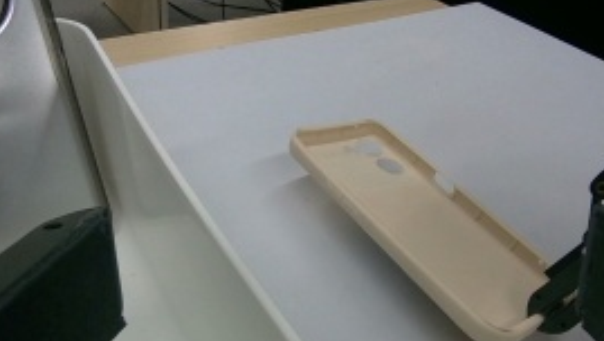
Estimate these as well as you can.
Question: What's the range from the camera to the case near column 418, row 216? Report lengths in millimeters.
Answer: Maybe 282 mm.

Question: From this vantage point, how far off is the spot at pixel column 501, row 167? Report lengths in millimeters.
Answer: Looks like 367 mm.

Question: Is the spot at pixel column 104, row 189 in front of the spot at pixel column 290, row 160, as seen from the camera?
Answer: Yes

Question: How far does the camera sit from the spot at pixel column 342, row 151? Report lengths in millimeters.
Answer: Its depth is about 321 mm.

